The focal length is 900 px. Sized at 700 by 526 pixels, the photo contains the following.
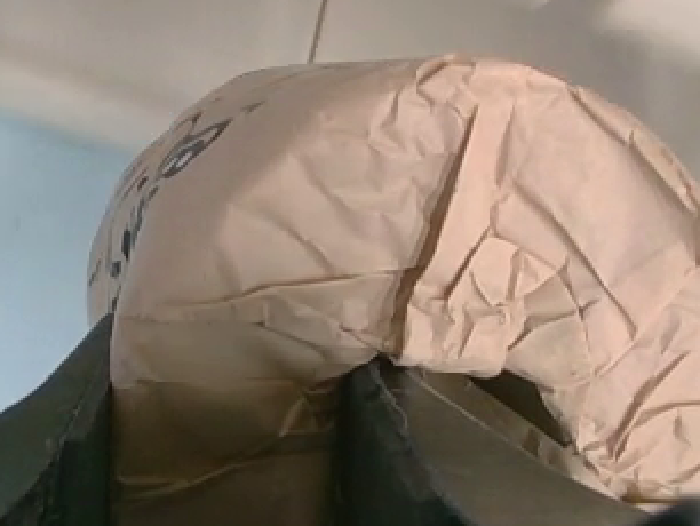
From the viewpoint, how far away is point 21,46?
1.067 feet

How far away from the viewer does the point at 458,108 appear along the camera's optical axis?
114 millimetres

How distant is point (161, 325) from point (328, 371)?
0.072 ft

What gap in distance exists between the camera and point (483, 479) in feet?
0.271

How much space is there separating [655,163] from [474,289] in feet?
0.108

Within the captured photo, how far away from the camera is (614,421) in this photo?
0.132 metres

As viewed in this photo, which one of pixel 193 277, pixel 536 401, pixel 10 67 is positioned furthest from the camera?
pixel 10 67

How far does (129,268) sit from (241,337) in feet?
0.061

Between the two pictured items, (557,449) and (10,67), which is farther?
(10,67)

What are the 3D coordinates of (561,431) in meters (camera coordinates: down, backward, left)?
(0.023, -0.130, -0.029)

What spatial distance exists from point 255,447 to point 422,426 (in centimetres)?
2.7

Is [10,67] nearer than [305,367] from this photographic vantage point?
No

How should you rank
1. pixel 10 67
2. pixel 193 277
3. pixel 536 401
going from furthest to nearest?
pixel 10 67, pixel 536 401, pixel 193 277

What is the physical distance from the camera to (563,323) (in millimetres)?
124

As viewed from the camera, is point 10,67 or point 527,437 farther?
point 10,67

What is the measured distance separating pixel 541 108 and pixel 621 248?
23mm

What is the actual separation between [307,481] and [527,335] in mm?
35

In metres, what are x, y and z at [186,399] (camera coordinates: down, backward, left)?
(0.017, -0.113, 0.021)

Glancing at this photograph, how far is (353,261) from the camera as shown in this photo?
11.3 centimetres

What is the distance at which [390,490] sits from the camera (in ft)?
0.298

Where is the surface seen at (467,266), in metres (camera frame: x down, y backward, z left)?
(0.000, -0.116, -0.015)

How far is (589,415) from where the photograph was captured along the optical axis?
130 mm

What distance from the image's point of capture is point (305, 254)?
111 mm
